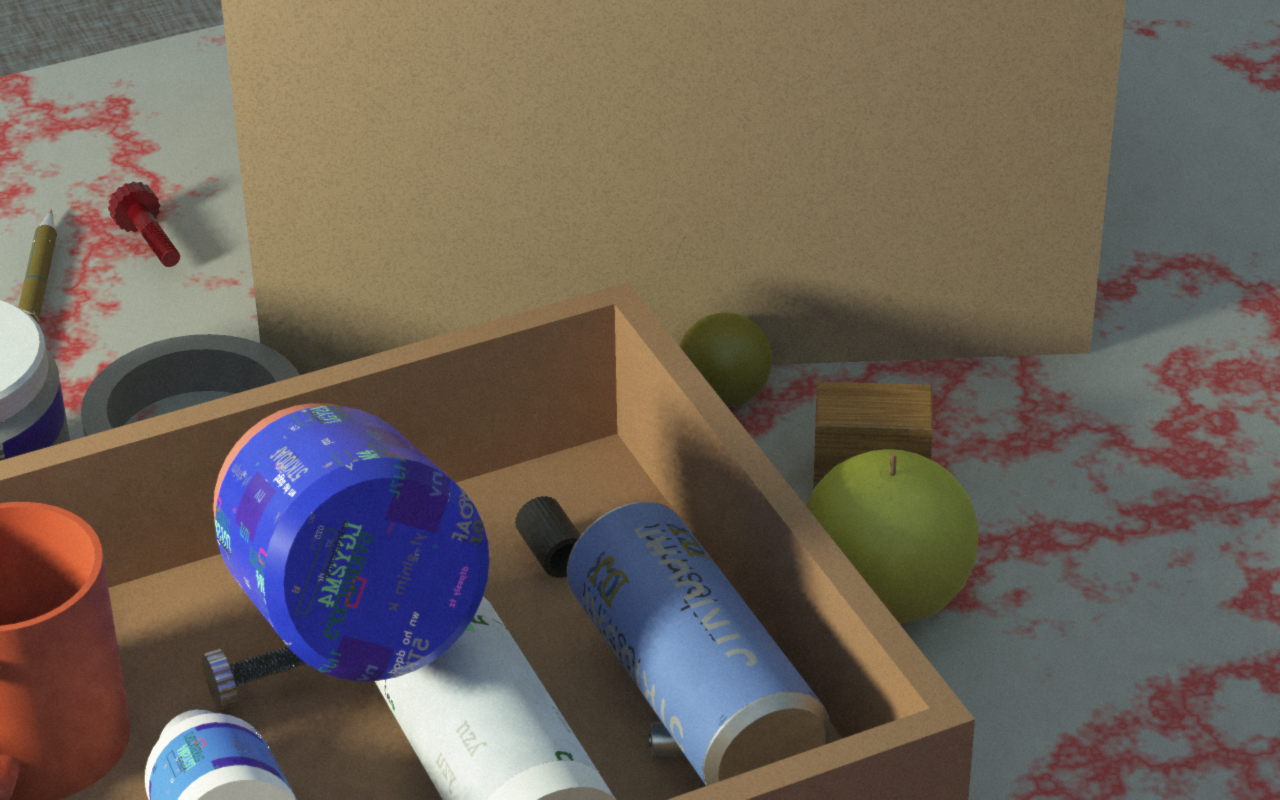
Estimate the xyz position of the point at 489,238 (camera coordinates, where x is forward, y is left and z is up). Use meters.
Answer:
(1.328, 0.067, 0.072)

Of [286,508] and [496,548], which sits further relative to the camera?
[496,548]

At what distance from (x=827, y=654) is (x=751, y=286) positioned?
234 millimetres

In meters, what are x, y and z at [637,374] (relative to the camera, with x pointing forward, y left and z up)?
(1.289, 0.001, 0.011)

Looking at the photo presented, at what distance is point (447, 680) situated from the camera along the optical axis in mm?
1137

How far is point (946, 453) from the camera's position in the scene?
132.7 cm

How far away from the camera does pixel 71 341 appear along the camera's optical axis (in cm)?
140.0

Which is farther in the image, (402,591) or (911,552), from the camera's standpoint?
(911,552)

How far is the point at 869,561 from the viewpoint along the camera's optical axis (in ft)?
3.93

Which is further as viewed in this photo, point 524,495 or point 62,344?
point 62,344

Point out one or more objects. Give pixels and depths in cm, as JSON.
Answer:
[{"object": "bolt", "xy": [141, 217], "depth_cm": 145.0}, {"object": "bottle", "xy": [490, 723], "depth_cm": 111.6}]

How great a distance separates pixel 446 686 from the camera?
3.726 feet

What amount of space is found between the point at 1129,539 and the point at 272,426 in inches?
14.83

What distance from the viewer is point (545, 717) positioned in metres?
1.12

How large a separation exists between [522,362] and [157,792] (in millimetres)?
277

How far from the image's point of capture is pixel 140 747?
1185mm

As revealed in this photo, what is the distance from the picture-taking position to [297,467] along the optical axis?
110.5 centimetres

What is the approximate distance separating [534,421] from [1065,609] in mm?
245
